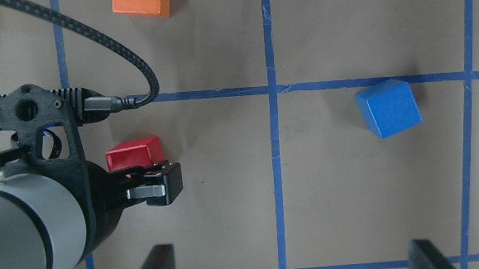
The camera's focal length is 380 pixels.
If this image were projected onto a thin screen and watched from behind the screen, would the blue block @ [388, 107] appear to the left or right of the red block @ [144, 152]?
Left
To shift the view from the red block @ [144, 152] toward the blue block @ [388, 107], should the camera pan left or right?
Right
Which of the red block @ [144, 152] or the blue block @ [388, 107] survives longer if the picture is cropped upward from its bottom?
The blue block
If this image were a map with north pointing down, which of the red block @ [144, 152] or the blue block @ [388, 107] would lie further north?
The red block
